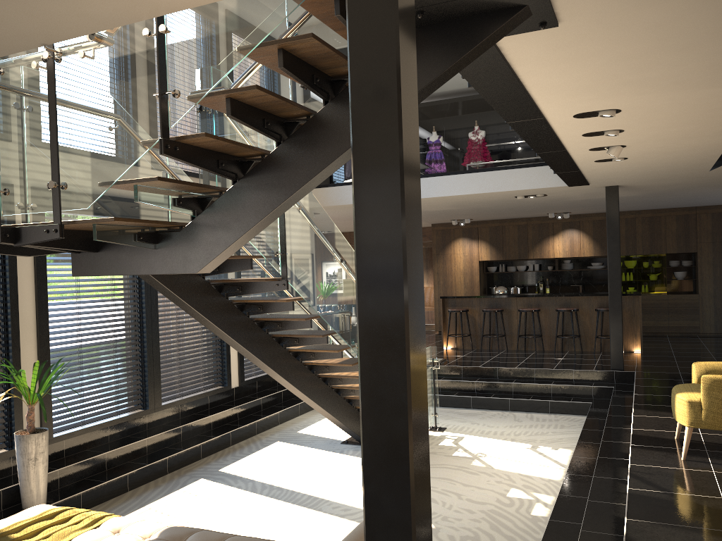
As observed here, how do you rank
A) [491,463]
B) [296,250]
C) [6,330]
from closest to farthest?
[296,250]
[6,330]
[491,463]

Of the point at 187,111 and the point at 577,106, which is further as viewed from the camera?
the point at 577,106

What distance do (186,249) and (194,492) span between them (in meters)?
3.52

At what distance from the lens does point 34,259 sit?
233 inches

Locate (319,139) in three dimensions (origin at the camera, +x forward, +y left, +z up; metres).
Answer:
(3.14, 0.21, 0.70)

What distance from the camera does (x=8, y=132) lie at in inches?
132

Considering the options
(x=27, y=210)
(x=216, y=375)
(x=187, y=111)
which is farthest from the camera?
(x=216, y=375)

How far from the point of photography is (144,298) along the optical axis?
7196 mm

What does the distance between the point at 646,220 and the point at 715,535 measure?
435 inches

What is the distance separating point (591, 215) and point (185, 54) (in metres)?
12.5

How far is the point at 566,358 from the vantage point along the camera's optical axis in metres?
10.4

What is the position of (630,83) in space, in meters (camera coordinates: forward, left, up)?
(3.99, -1.72, 1.25)

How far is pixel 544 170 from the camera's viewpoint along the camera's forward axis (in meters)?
9.10

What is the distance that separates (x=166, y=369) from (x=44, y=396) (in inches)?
70.2

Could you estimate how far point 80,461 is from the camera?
6010mm

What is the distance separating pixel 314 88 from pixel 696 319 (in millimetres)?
12508

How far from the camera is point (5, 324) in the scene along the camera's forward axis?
566cm

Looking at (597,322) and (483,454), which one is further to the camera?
(597,322)

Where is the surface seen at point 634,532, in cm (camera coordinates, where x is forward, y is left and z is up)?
(358, -157, -146)

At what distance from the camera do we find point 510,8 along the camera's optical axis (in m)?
2.74

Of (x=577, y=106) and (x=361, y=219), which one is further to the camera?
(x=577, y=106)

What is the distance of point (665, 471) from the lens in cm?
461

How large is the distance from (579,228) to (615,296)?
514 centimetres
